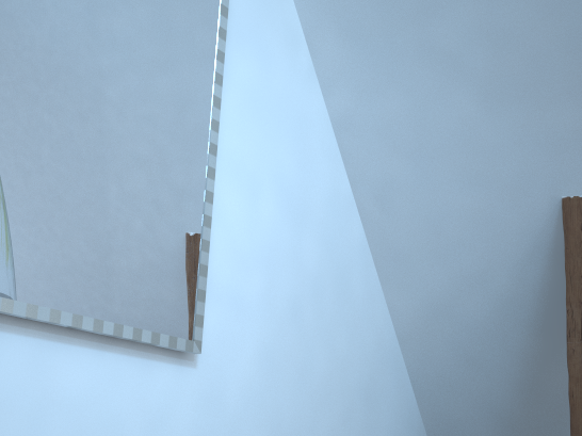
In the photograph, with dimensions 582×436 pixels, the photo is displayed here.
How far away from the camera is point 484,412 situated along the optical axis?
12.2ft

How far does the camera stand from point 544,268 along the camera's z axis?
10.9 ft

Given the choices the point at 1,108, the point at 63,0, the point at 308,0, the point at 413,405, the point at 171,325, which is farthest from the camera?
the point at 413,405

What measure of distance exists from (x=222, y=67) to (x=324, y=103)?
662mm

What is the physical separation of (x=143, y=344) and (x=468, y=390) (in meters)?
1.67

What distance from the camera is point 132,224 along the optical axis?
2445 millimetres

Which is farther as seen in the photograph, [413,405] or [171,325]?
[413,405]

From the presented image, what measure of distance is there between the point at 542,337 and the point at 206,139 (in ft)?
4.94

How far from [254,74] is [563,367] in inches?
61.2

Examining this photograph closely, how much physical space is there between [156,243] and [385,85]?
1150mm

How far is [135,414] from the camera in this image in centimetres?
243

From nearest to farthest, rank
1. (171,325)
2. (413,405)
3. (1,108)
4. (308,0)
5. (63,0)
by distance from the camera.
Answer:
1. (1,108)
2. (63,0)
3. (171,325)
4. (308,0)
5. (413,405)

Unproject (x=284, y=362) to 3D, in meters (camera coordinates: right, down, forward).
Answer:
(-0.02, 0.47, 3.05)

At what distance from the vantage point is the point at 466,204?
3.35 metres

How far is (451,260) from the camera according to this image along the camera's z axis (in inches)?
137

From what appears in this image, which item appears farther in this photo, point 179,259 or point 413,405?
point 413,405

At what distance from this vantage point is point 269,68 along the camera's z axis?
3.13 m

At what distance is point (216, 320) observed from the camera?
277 centimetres

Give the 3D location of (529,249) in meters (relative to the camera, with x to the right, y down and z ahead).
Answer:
(0.83, 0.11, 3.32)

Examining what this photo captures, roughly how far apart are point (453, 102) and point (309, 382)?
41.3 inches

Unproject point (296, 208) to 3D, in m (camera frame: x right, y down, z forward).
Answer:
(0.02, -0.03, 3.20)

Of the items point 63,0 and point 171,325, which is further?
point 171,325

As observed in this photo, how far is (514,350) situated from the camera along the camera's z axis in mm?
3528
